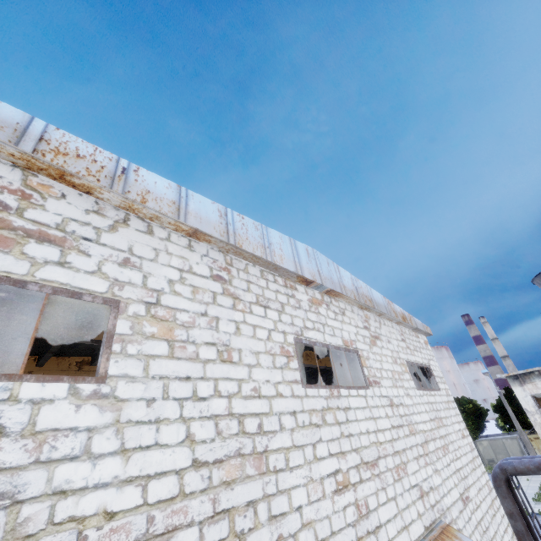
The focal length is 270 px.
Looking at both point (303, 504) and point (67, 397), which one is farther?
point (303, 504)

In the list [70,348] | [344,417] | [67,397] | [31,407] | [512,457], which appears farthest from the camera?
[512,457]

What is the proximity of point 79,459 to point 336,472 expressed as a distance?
4267 millimetres

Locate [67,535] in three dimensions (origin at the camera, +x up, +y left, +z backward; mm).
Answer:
(-2287, 1754, -2334)

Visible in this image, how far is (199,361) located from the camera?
400 cm

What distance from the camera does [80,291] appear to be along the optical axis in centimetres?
330

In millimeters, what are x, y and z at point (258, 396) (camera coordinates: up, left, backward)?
(-2088, 202, -4469)

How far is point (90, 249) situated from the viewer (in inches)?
143

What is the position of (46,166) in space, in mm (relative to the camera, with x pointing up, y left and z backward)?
(1350, 2916, -3527)

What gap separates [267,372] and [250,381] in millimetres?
460

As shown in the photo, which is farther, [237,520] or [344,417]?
[344,417]

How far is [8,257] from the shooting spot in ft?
9.68

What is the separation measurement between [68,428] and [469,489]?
1178 cm

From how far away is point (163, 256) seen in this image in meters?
4.42

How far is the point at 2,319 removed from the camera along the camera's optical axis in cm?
616

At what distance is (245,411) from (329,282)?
4521 mm

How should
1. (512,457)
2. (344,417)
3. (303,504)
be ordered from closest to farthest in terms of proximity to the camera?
(303,504)
(344,417)
(512,457)

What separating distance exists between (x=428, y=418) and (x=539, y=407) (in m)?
43.8

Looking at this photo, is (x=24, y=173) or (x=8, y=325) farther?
(x=8, y=325)

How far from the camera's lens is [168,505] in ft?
9.63

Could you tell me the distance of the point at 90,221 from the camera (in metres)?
3.81

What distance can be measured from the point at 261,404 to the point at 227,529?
1550 mm

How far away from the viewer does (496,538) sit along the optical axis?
8484 millimetres
